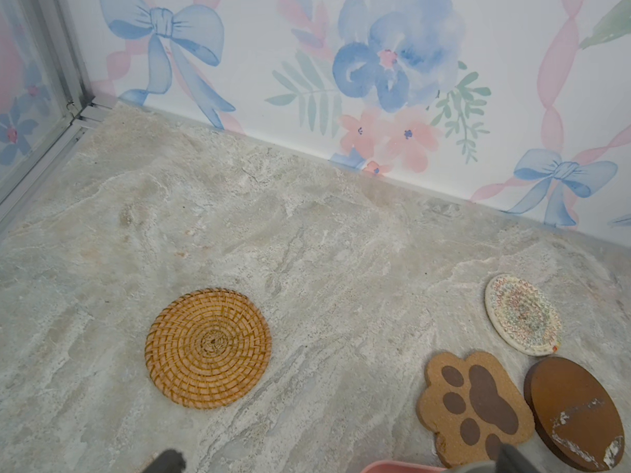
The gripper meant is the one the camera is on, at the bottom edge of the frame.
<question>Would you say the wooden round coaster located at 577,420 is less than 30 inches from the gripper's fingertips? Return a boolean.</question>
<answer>true</answer>
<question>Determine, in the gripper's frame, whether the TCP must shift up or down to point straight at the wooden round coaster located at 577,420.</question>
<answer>Down.</answer>
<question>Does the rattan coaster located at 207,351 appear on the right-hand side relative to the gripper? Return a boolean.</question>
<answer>false</answer>
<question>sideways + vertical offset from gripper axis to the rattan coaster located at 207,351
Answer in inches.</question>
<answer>4.4 inches to the left / 4.5 inches down.</answer>
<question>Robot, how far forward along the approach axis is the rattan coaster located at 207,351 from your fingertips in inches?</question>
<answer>Approx. 7.1 inches.</answer>
